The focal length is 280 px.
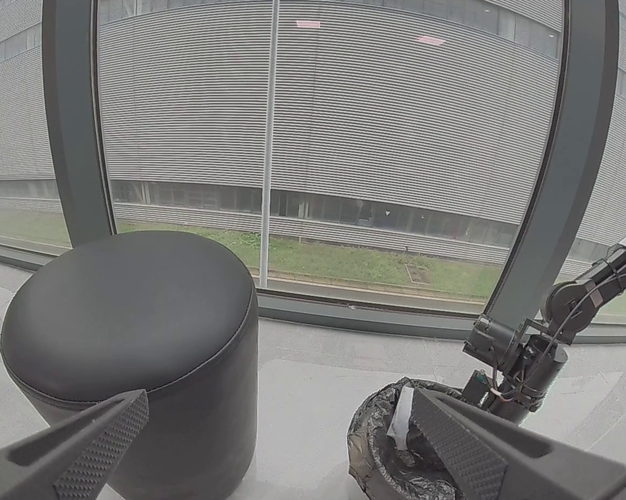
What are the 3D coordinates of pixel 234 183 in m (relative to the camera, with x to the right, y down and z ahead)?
(-0.230, -0.200, 0.805)

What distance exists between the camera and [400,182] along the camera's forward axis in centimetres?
78.9

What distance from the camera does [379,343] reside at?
87.0cm

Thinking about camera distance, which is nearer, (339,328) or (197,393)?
(197,393)

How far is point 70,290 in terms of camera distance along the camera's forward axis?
0.813ft

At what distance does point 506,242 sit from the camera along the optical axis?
2.804 feet

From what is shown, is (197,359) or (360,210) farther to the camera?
(360,210)

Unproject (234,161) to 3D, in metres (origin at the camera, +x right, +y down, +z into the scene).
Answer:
(-0.225, -0.258, 0.775)

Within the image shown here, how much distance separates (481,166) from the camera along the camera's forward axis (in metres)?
0.76

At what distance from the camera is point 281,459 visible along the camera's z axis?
0.51m

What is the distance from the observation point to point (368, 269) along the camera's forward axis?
91.7 cm

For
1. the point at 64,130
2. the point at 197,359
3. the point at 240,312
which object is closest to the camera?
the point at 197,359

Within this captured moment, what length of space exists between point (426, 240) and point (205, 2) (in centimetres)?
94.5

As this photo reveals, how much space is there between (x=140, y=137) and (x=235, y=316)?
0.77 m

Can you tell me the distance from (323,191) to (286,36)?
43.7 cm

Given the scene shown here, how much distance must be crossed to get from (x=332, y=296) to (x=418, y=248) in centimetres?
32.3

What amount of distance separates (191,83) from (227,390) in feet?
2.56

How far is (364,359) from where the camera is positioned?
2.640ft

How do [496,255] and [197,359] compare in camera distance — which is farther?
[496,255]

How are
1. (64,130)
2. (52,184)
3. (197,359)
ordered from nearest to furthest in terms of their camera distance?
(197,359) < (64,130) < (52,184)

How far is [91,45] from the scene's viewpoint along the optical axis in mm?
568

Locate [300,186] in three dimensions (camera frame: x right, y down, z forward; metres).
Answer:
(-0.035, -0.185, 0.804)

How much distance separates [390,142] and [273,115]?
0.33m
